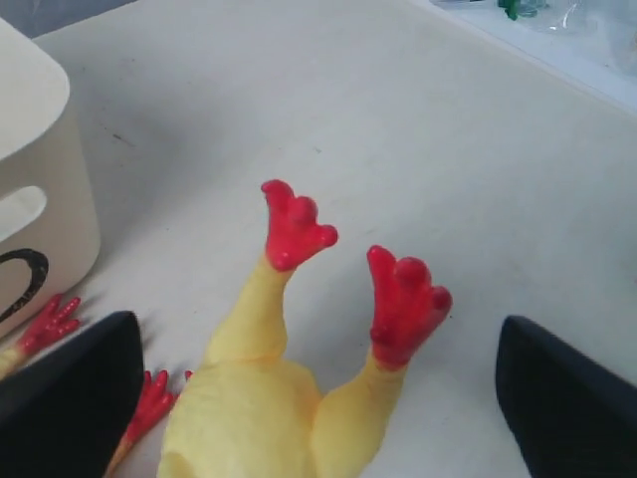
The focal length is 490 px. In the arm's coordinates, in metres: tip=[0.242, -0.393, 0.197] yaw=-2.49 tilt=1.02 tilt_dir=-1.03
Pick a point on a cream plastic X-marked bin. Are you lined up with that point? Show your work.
Cream plastic X-marked bin: pixel (50, 233)
Spot straight below the gripper: (278, 435)
Gap right in the image ≈ -0.131 m
Gap up in the image ≈ 0.118 m
Image right, in the arm's axes = (cos(yaw), sin(yaw)) = (cos(-2.49), sin(-2.49)) = (-0.795, -0.606)
Image up, in the arm's axes = (-sin(yaw), cos(yaw)) = (0.606, -0.795)
Move = gap right × image right + gap up × image up = -0.131 × (-0.795, -0.606) + 0.118 × (0.606, -0.795) = (0.176, -0.014) m
Target = tip + move = (0.242, -0.393) + (0.176, -0.014) = (0.418, -0.407) m
Distance to move = √(0.176² + (-0.014)²) = 0.177 m
Lined up (within 0.02 m)? 0.177 ≥ 0.02, so no
